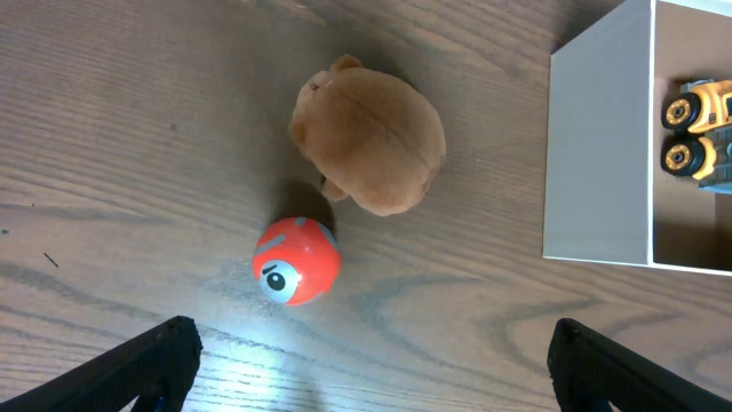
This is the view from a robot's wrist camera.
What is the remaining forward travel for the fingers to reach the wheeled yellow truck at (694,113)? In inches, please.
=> The fingertips would draw even with the wheeled yellow truck at (694,113) after a forward move of 9.9 inches.
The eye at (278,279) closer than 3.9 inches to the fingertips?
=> no
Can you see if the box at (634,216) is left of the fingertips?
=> no
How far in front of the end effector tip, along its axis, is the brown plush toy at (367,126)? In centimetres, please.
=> Only counting the approach direction, the brown plush toy at (367,126) is forward of the fingertip plane by 15.1 centimetres.
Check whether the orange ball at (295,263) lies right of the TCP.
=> no
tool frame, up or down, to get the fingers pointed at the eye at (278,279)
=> In the end effector's frame, the vertical direction toward the eye at (278,279) is down.
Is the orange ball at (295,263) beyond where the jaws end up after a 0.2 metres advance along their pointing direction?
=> no
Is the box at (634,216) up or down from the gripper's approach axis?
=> In the gripper's own frame, pointing straight at the box at (634,216) requires the gripper to move down.
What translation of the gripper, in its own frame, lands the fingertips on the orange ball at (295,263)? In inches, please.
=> The TCP reaches the orange ball at (295,263) after a tool-frame translation of 1.7 inches left, 2.3 inches down and 4.6 inches forward.
